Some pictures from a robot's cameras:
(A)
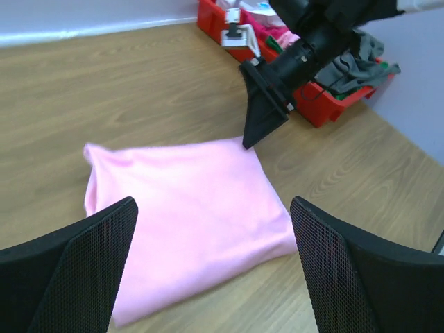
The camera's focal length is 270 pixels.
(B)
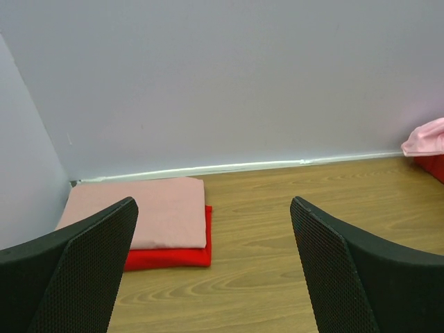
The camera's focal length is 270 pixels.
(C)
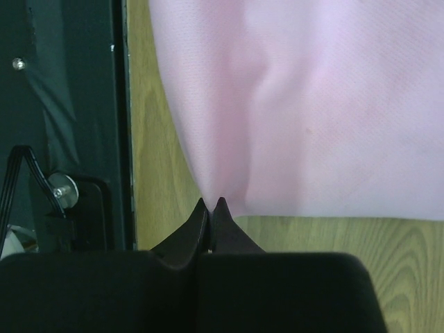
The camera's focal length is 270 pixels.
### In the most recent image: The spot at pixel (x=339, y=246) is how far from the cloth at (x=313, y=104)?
9.2 cm

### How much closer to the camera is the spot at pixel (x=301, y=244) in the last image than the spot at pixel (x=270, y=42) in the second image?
38.0 cm

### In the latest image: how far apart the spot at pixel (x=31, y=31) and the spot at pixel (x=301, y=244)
24.0 cm

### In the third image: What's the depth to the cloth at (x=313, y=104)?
15.4 cm

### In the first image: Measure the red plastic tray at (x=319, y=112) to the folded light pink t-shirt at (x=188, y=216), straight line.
34.8 cm

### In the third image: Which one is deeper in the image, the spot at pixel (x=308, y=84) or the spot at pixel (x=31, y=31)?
The spot at pixel (x=31, y=31)

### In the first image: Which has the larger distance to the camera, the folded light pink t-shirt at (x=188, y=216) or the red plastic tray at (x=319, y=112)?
The red plastic tray

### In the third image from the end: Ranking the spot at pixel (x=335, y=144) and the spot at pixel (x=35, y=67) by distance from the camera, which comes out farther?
The spot at pixel (x=335, y=144)

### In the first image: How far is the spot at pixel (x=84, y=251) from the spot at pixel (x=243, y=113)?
46.1 cm

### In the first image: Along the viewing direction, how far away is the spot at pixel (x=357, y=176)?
50.5 cm

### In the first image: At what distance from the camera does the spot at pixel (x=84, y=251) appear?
9.3 cm

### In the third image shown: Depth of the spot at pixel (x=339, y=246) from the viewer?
17.4 cm

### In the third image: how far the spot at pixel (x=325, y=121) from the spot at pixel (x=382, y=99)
3.1 cm

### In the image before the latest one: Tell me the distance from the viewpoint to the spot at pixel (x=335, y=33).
56.5 cm

